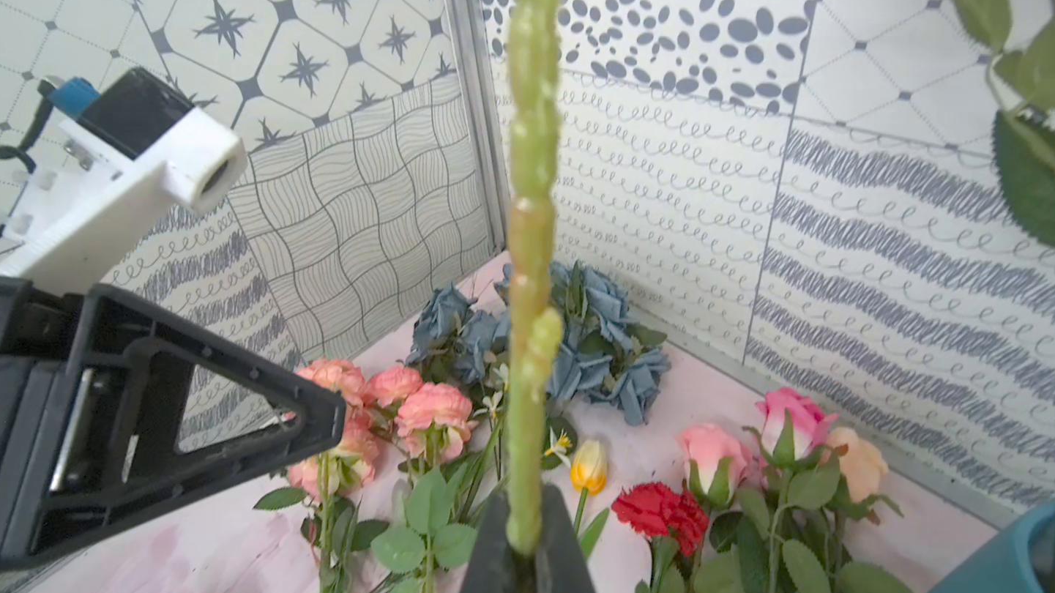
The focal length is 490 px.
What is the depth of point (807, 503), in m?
0.344
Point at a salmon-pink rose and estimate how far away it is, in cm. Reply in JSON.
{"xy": [710, 446], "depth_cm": 41.0}
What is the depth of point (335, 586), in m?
0.389
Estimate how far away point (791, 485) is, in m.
0.366
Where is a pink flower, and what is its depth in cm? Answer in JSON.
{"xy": [437, 409], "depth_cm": 45.7}
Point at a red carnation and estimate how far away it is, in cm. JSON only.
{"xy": [662, 513], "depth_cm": 37.1}
